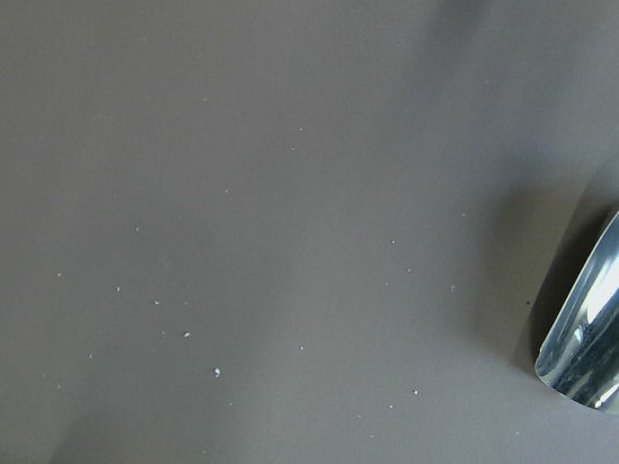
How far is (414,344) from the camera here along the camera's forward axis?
0.987 feet

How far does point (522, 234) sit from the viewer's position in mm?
301

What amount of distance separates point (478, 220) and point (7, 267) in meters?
0.265

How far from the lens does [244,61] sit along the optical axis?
0.293m

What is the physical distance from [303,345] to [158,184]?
4.81 inches

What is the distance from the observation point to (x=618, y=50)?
0.299m

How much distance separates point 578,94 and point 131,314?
287 mm

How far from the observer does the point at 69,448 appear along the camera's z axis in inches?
11.67

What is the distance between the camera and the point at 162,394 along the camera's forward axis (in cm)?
29.7

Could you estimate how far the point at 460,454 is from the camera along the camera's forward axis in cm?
30.4

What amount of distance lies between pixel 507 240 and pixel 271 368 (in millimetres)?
156

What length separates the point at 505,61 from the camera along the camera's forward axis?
29.7 centimetres

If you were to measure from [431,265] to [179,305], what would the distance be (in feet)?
0.475

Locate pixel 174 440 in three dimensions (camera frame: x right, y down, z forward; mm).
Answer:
(-76, 117, 298)

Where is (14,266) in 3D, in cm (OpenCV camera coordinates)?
(-16.2, 1.9, 29.3)

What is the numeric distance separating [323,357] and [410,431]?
0.067 meters

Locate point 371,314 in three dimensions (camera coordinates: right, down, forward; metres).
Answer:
(0.036, 0.048, 0.299)

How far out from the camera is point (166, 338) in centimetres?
29.6
